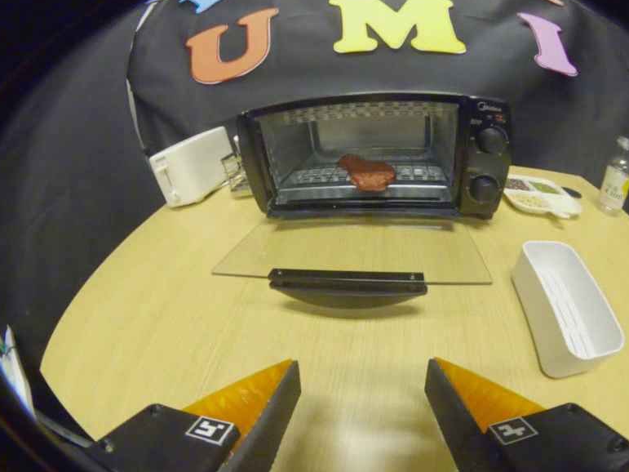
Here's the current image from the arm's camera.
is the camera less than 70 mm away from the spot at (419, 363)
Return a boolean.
False
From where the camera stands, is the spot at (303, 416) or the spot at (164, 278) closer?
The spot at (303, 416)
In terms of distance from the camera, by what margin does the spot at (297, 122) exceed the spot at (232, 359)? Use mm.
113 mm
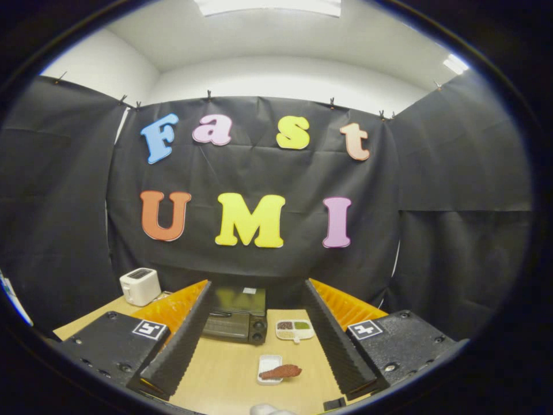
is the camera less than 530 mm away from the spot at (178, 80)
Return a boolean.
False
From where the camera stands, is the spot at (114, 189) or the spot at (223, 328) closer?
The spot at (223, 328)
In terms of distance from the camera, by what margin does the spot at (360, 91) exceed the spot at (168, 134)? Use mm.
142 mm
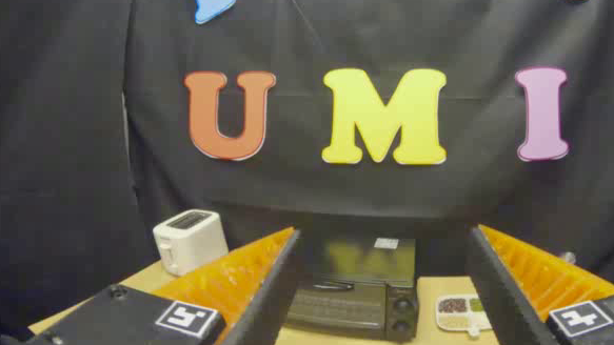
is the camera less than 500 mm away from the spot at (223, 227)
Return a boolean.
False
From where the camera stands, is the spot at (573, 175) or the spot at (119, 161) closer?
The spot at (573, 175)
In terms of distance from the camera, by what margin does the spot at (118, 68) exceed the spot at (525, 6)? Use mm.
376 mm
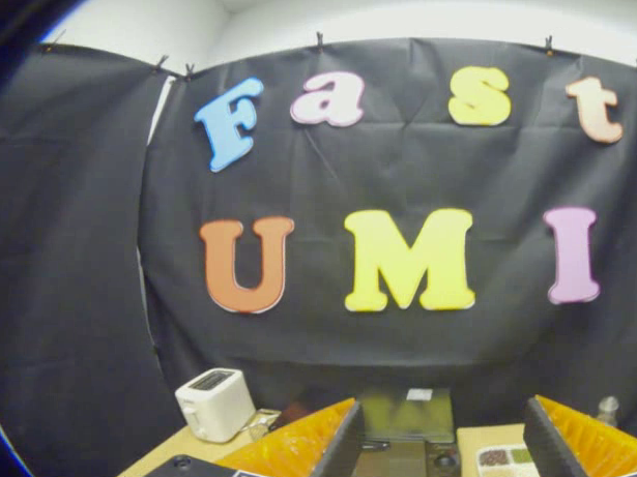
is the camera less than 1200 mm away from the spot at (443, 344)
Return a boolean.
True
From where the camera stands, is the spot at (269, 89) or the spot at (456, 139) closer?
The spot at (456, 139)
